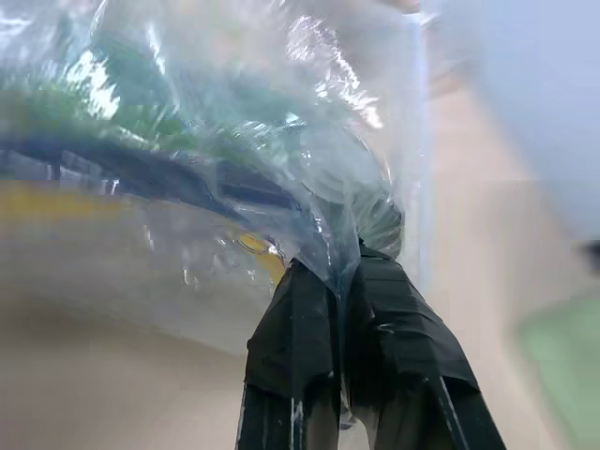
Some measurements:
The spot at (342, 291) lies at roughly 7 cm from the camera.
distance from the spot at (265, 342) to the spot at (357, 291) is roughly 2 cm
The spot at (327, 307) appears at a camera distance of 7 cm.
The spot at (265, 342) is at a depth of 6 cm.
